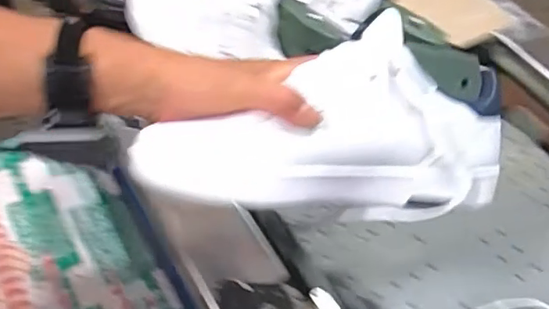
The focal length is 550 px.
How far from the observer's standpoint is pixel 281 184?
14.77 inches

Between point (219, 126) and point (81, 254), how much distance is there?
0.296 metres

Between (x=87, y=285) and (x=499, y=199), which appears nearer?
(x=87, y=285)

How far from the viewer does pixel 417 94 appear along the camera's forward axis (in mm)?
401

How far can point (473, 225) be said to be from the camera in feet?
2.119

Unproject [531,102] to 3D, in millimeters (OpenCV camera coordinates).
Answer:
(336, -68, 768)

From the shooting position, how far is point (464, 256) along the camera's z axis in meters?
0.624

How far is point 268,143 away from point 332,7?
0.271 metres

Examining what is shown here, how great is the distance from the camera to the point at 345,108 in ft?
1.272

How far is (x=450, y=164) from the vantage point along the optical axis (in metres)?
0.415

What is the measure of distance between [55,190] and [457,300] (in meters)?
0.462

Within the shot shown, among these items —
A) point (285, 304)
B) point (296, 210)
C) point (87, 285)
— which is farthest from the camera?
point (296, 210)

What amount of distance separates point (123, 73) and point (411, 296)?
0.377m

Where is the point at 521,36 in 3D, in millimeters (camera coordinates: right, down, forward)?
(331, -159, 786)

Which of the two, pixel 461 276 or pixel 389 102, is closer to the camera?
pixel 389 102

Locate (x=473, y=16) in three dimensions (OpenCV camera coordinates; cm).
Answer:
(27.8, -19.5, 81.4)

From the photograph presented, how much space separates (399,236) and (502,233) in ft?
0.378

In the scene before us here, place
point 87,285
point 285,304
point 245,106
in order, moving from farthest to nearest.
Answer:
1. point 87,285
2. point 285,304
3. point 245,106

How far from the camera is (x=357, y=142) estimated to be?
39.3 centimetres

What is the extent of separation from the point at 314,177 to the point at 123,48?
0.165 m

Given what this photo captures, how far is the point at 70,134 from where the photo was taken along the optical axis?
403mm

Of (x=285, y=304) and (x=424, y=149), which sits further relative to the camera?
(x=285, y=304)

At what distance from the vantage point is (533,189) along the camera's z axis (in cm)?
69.0
